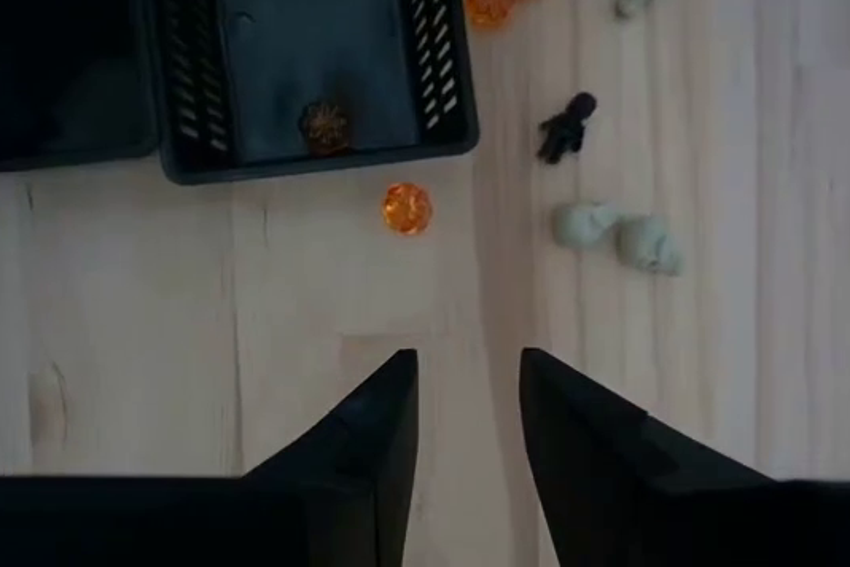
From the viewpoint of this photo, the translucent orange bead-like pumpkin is 23.1cm away.
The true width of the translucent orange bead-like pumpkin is 2.2cm.
